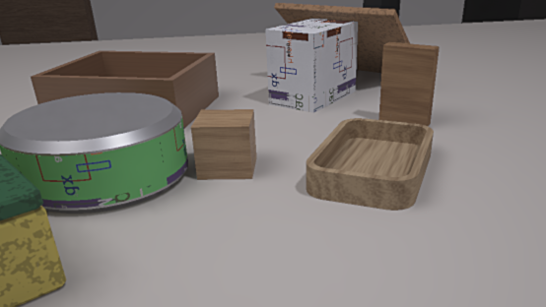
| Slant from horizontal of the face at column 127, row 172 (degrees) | 90 |
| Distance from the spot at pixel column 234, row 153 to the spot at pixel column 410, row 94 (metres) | 0.133 |
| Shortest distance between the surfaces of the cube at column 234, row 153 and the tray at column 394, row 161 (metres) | 0.030 |
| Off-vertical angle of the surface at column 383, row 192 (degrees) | 0 |
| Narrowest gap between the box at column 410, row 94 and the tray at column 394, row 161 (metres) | 0.036 |
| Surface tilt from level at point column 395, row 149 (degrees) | 0 |
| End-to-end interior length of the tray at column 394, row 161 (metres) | 0.074 |
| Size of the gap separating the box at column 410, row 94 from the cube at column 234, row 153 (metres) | 0.100 |
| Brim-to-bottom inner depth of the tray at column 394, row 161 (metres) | 0.011 |
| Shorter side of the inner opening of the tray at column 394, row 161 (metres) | 0.046 |
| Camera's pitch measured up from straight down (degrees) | 68 |
